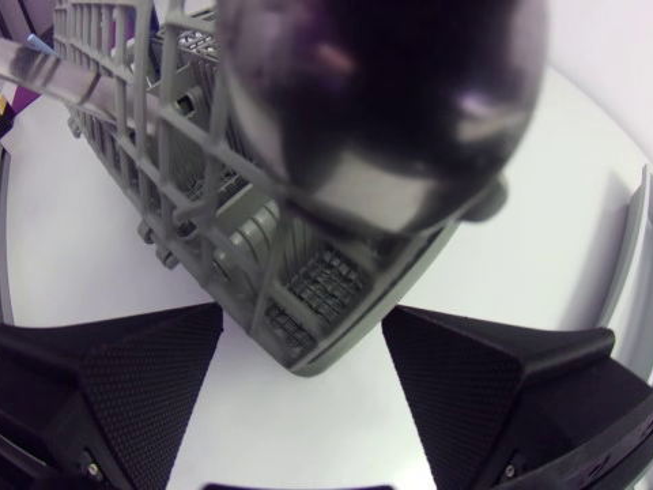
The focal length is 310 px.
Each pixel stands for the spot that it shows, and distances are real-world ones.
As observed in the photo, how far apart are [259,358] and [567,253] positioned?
0.28 metres

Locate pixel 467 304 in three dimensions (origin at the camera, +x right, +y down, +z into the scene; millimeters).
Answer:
(100, 43, 201)

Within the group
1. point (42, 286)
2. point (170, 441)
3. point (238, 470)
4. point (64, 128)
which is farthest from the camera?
point (64, 128)

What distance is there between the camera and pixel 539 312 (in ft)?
0.65

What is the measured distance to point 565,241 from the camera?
0.23 meters

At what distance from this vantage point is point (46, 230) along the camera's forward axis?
213 millimetres

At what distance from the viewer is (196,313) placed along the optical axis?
0.08 metres

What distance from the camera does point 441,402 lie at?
0.227 feet

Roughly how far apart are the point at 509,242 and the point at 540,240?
3.9 centimetres

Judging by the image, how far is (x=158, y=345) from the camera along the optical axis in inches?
2.39

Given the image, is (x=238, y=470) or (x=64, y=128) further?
(x=64, y=128)

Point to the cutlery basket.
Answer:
[176, 164]

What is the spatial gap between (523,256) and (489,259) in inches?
1.46

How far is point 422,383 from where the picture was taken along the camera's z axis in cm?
8.0

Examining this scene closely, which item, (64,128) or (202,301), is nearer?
(202,301)

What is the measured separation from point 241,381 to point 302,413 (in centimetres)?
4.2

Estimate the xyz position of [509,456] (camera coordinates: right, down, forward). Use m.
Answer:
(0.036, 0.042, 0.042)

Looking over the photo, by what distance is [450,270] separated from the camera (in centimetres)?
21.4
